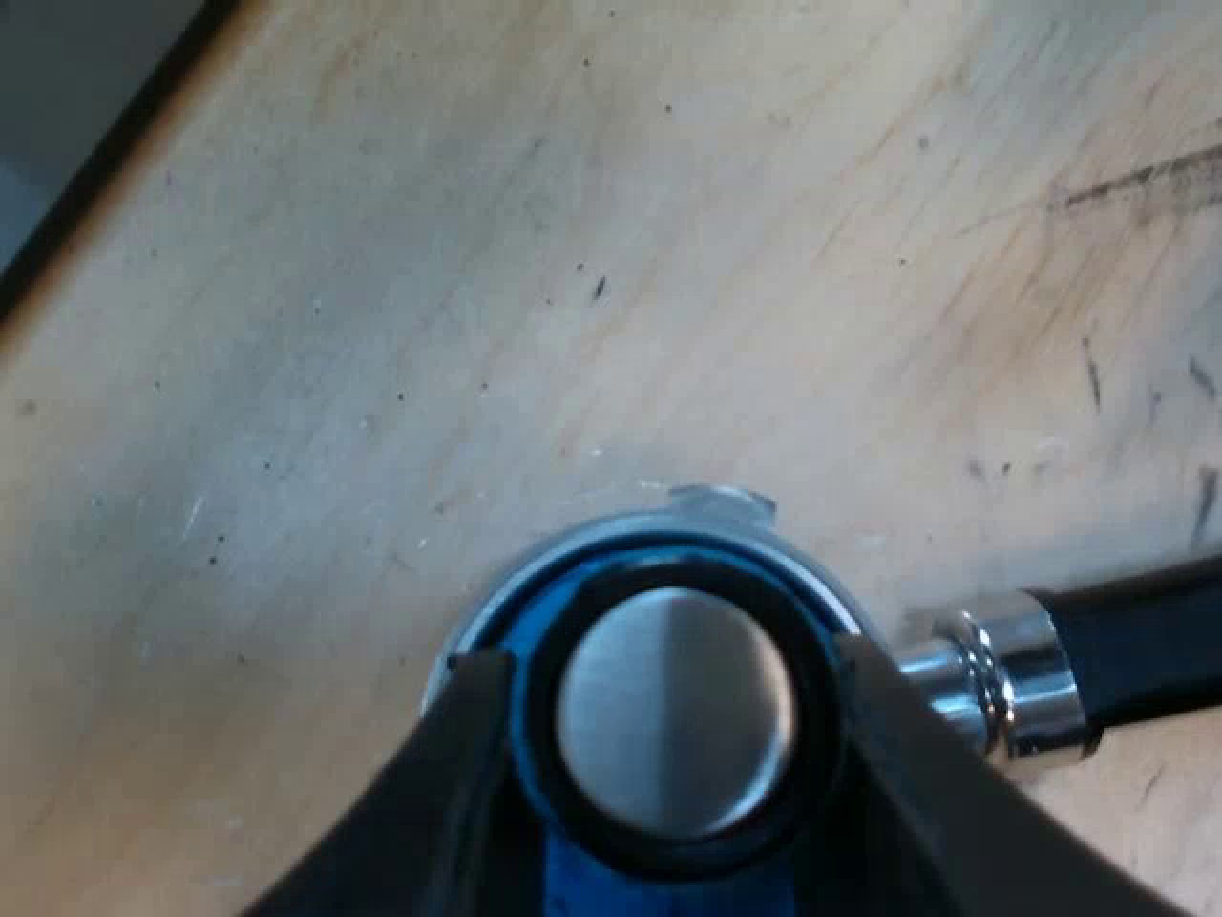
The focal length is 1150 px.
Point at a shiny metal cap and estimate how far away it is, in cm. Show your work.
Position in the image: (676, 707)
Edge pixels: (633, 829), (720, 598)
Apparent size = sqrt((720 - 633)**2 + (829 - 598)**2) = 247 px
True size ~ 1.8 cm
Distance = focal length * true size / apparent size = 1150 * 1.8 / 247 = 8.4 cm
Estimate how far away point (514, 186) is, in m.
0.172
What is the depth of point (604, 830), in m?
0.085
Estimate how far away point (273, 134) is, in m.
0.168
